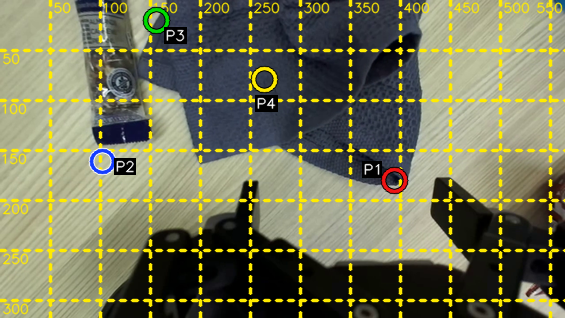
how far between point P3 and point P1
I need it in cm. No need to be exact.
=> about 23 cm
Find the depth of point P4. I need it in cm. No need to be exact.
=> about 25 cm
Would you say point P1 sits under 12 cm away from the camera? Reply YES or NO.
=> NO
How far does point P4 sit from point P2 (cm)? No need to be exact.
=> about 15 cm
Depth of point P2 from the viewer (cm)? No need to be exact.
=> about 26 cm
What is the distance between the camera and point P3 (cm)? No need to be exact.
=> about 24 cm
